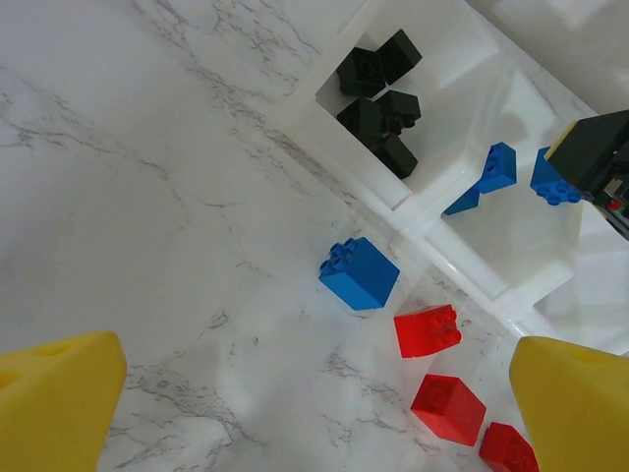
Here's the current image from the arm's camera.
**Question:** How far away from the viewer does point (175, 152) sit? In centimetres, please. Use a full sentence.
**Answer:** The distance between the lens and point (175, 152) is 23.6 cm.

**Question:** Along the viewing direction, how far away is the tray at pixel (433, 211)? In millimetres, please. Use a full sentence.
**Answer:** Seen from the camera, the tray at pixel (433, 211) lies at a depth of 274 mm.

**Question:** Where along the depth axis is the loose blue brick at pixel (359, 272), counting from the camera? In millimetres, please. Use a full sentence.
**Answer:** From the lens, the loose blue brick at pixel (359, 272) is about 251 mm away.

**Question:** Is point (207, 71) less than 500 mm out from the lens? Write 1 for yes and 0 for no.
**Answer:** 1

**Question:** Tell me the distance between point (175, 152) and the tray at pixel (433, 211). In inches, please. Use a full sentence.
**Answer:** The distance separating point (175, 152) and the tray at pixel (433, 211) is roughly 7.0 in.

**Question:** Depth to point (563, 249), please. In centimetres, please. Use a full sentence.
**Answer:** Measured from the camera, point (563, 249) is 30.4 cm away.

